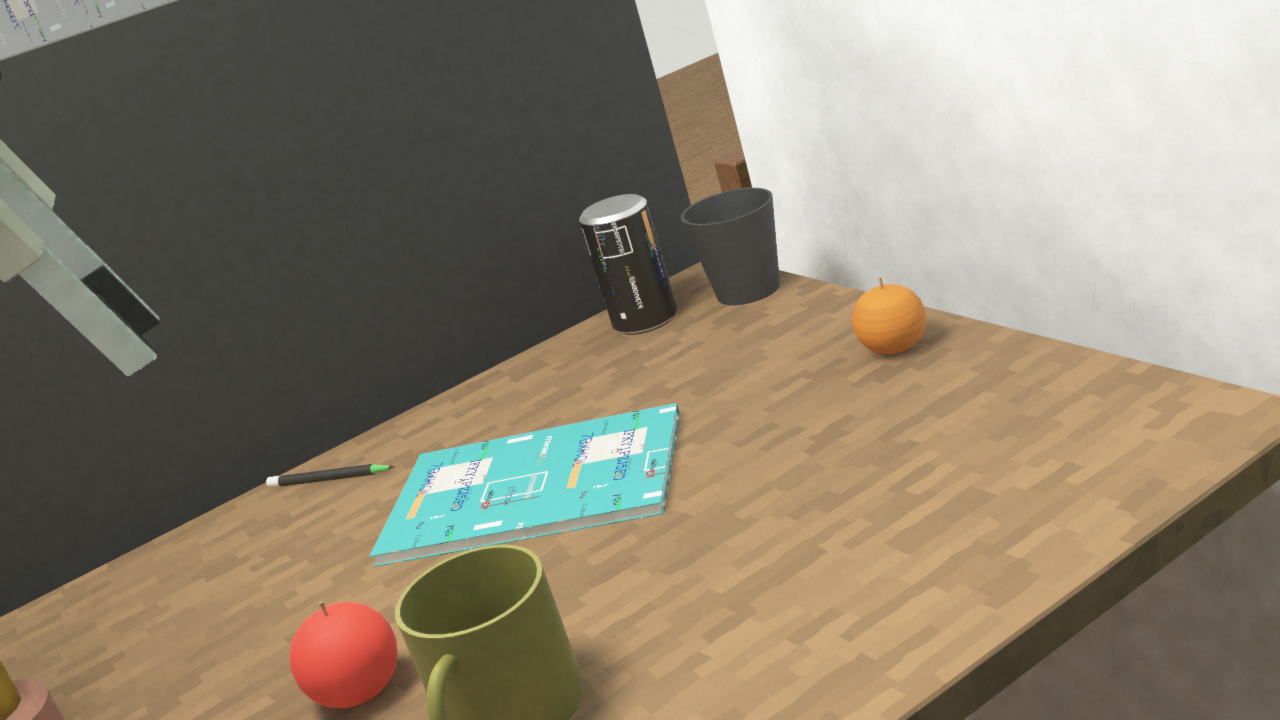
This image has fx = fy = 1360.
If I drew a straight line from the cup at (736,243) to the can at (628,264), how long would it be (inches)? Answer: roughly 4.0 in
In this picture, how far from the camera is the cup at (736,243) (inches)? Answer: roughly 49.8 in
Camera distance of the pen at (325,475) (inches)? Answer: roughly 47.0 in
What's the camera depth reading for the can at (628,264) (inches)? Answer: roughly 50.1 in
